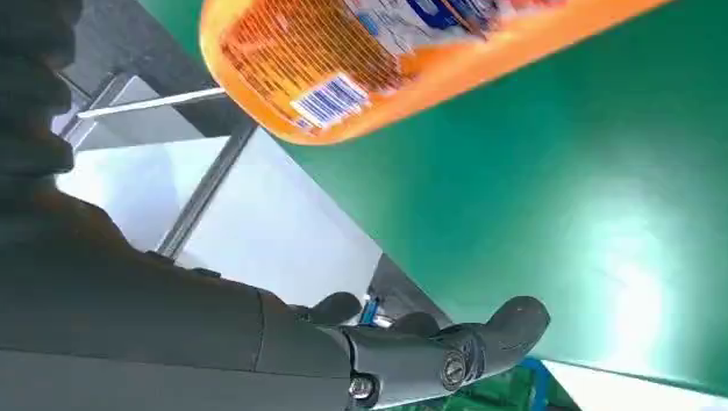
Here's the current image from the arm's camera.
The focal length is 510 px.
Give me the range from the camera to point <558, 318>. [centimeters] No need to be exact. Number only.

42

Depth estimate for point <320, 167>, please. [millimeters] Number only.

343

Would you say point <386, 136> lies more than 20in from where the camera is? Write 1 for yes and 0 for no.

0

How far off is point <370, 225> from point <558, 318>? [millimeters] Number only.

183

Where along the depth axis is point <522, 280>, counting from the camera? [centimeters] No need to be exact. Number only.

38

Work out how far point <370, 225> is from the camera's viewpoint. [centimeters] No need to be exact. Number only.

39

